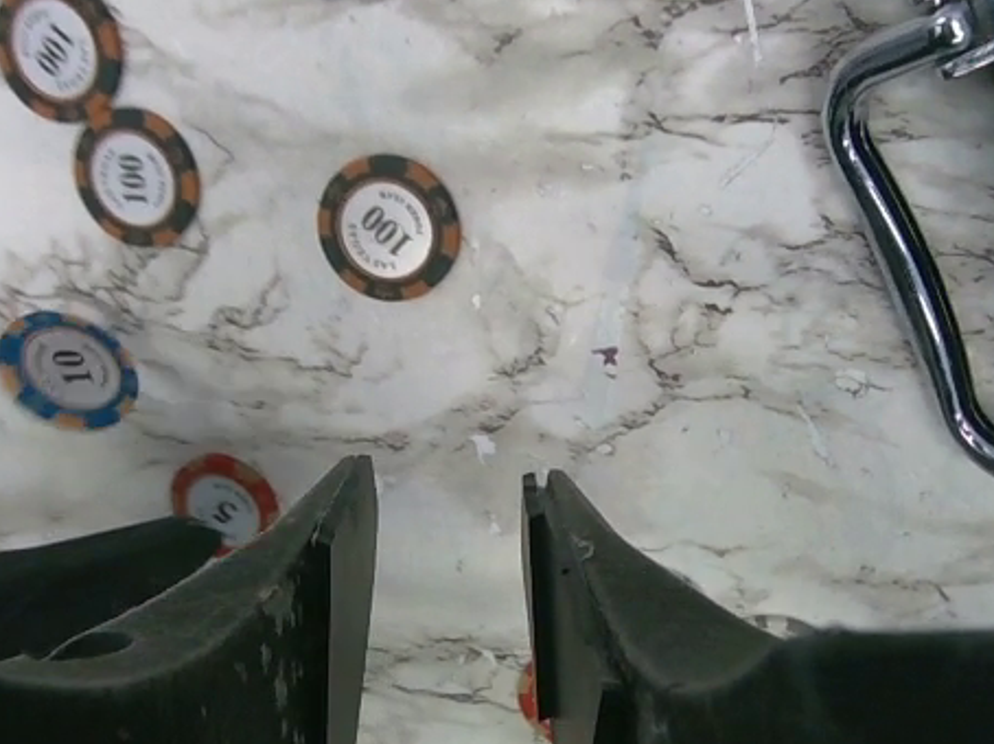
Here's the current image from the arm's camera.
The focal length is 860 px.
Query: How wide does the blue poker chip at x=68, y=373 measure, in centimetres? Format: JSON
Result: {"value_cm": 5}
Query: Estimate how far from the lens the red chip at x=220, y=493 is. (Unit: centimetres) Format: JSON
Result: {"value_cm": 28}
Query: If you stretched a string from the blue poker chip at x=68, y=373 straight to the red chip at x=220, y=493, how long would it be, in centimetres? Format: JSON
Result: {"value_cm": 6}
